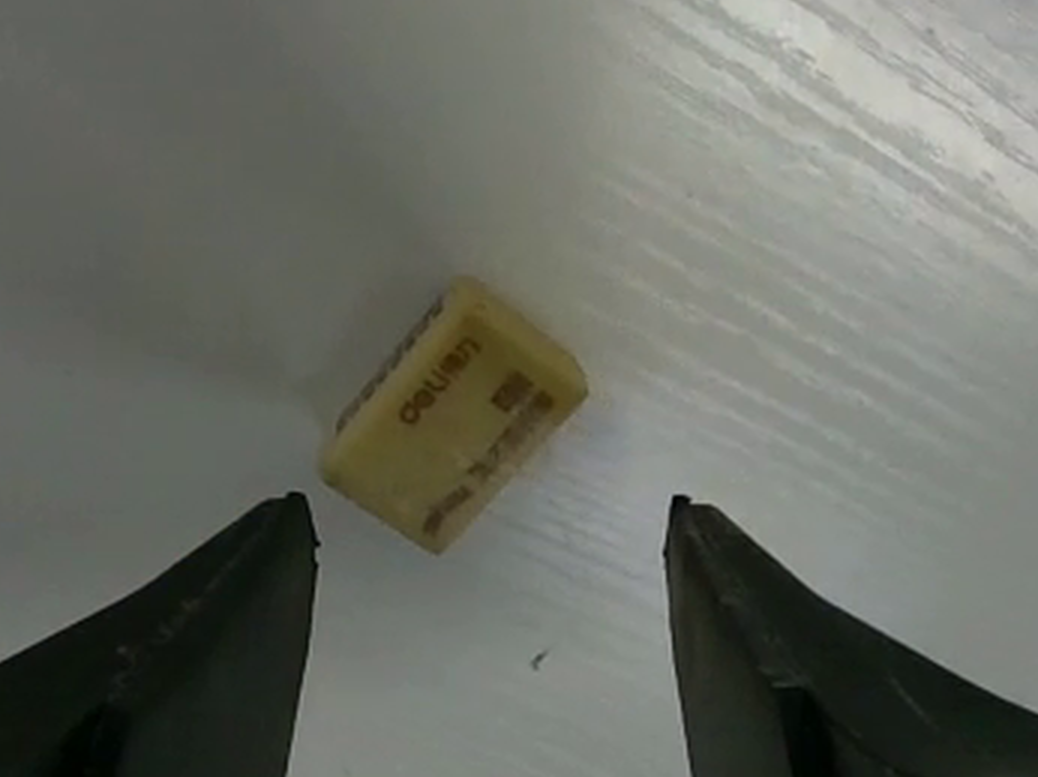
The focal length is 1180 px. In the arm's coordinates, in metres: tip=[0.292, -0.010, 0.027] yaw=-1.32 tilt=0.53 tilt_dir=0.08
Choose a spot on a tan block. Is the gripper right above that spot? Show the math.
Tan block: at (478, 385)
Going straight down, the gripper lands at: (481, 486)
Error right in the picture ≈ 0.000 m
Error up in the picture ≈ 0.016 m
Picture right, in the arm's axes = (cos(yaw), sin(yaw)) = (cos(-1.32), sin(-1.32)) = (0.248, -0.969)
Picture up, in the arm's axes = (-sin(yaw), cos(yaw)) = (0.969, 0.248)
Move = error right · picture right + error up · picture up = 0.000 · (0.248, -0.969) + 0.016 · (0.969, 0.248) = (0.016, 0.004) m
New position = tip + move = (0.292, -0.010) + (0.016, 0.004) = (0.308, -0.006) m
Length of the move = √(0.016² + 0.004²) = 0.016 m
Lined up (within 0.02 m)? 0.016 < 0.02, so yes
